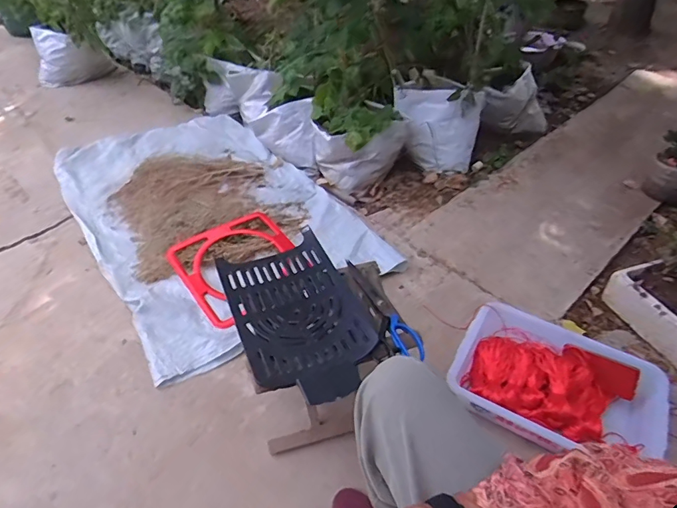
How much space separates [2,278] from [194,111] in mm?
1274

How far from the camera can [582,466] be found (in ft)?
1.306

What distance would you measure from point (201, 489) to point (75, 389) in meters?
0.413

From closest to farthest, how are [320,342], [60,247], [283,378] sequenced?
1. [283,378]
2. [320,342]
3. [60,247]

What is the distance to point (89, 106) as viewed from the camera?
89.81 inches

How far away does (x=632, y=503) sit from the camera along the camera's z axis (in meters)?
0.325

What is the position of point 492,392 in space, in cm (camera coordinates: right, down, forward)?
(34.5, 31.0, 101.8)

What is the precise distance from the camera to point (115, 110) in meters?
2.257

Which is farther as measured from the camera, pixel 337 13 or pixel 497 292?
pixel 337 13

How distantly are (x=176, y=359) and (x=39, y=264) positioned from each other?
2.052 feet

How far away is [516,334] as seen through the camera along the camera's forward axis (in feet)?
3.777

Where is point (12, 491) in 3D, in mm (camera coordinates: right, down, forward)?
(-640, 466, 897)

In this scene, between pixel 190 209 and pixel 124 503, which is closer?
pixel 124 503

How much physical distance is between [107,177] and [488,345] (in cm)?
149.4

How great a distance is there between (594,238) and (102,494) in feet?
4.971

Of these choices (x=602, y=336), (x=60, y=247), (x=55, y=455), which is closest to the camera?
(x=55, y=455)

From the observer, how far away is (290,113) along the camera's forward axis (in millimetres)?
1794

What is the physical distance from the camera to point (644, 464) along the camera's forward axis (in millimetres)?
357

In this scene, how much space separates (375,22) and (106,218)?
3.945 ft

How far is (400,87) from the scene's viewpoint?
1747mm

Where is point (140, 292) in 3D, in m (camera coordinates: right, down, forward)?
(-0.557, 0.107, 1.281)

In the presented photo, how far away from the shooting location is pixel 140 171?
1.695 meters

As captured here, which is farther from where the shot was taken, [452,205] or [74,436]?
[452,205]
